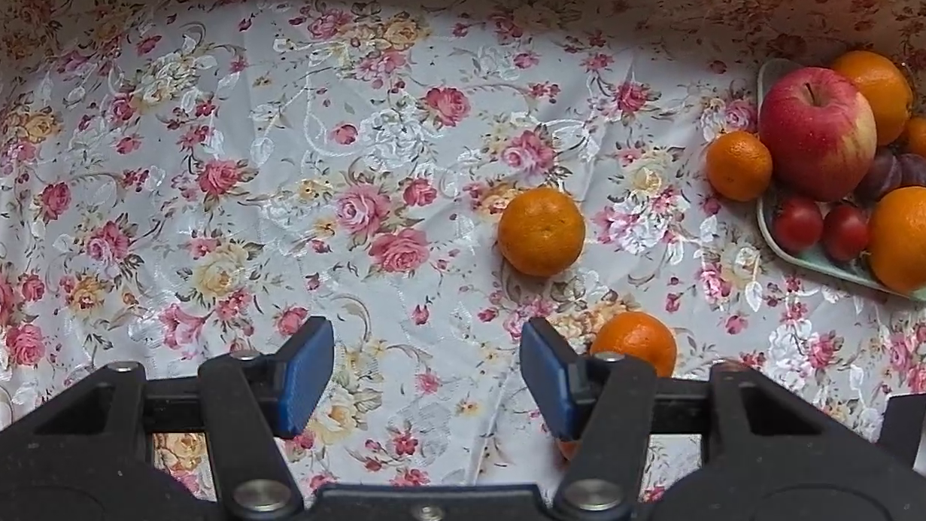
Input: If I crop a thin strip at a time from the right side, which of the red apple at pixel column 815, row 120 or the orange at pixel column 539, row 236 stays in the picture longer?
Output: The orange
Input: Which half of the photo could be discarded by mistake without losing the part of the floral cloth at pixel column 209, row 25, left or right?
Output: Right
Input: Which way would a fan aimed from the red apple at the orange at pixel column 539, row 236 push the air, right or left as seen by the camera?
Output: Left
